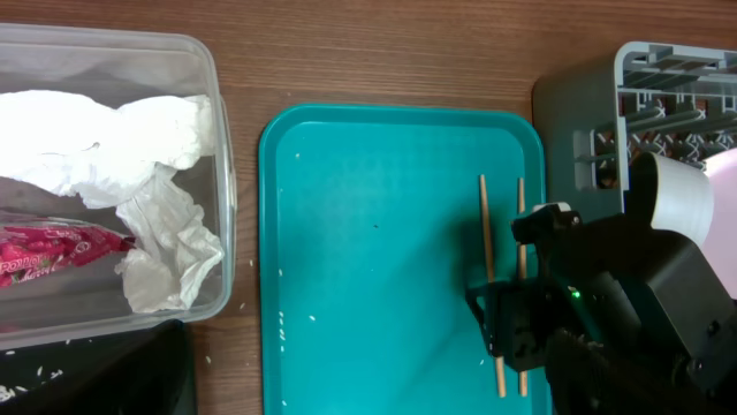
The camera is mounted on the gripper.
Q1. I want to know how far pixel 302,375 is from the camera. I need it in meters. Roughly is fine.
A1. about 0.36 m

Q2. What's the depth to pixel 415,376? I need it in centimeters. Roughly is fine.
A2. about 38 cm

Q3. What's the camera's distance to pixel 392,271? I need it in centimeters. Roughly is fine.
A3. about 38 cm

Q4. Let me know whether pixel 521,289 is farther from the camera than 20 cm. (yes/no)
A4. yes

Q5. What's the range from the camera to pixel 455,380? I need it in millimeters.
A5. about 395 mm

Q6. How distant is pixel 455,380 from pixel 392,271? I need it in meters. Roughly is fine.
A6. about 0.14 m

